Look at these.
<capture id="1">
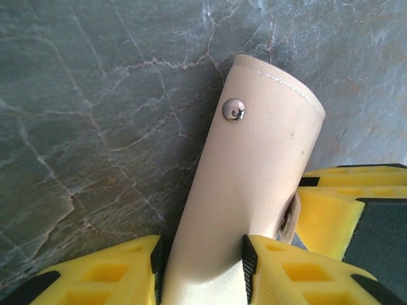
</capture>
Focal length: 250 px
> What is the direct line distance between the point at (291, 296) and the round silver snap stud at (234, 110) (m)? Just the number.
0.050
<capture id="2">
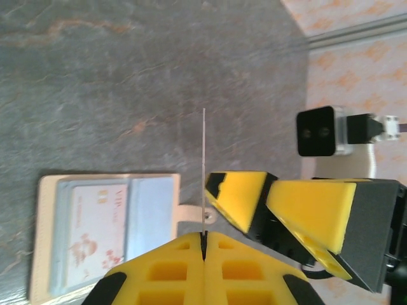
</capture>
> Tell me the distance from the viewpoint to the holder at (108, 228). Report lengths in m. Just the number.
0.238
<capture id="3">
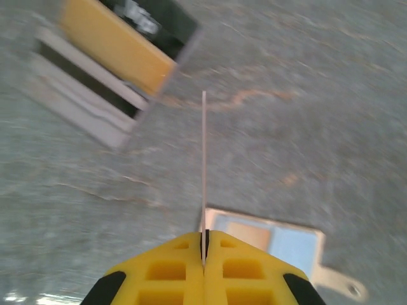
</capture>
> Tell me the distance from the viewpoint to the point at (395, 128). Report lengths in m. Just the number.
0.354
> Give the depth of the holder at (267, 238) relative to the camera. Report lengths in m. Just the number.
0.273
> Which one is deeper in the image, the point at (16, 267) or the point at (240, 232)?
point at (240, 232)
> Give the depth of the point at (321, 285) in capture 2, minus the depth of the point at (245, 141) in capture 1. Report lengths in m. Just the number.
0.591
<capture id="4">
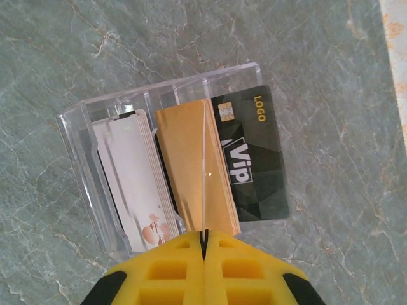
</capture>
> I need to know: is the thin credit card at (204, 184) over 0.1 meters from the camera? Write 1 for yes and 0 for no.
1
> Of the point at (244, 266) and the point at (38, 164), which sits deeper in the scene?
point at (38, 164)
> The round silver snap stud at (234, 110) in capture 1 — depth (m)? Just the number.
0.075
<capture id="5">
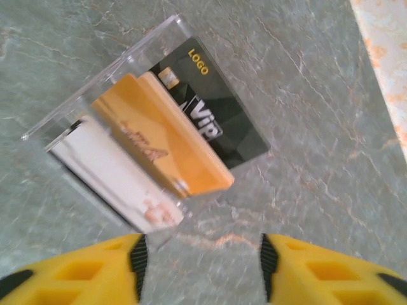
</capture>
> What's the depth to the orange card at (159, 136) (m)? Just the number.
0.149
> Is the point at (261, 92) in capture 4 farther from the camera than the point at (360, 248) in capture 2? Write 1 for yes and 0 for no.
1
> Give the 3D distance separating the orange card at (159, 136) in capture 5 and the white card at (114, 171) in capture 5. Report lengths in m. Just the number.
0.034
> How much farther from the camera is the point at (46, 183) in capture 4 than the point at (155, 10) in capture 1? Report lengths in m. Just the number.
0.101
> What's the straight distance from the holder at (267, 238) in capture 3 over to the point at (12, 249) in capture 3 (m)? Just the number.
0.239
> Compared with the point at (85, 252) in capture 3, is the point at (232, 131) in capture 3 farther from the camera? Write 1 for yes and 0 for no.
1
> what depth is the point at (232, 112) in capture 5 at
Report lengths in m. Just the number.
0.153
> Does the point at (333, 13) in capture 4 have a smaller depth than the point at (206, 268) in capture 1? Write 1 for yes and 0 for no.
0
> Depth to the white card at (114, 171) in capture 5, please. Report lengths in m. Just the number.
0.150
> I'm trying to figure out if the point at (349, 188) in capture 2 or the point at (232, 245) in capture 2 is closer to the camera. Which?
point at (232, 245) in capture 2
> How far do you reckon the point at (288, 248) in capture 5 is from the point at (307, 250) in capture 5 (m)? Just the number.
0.006
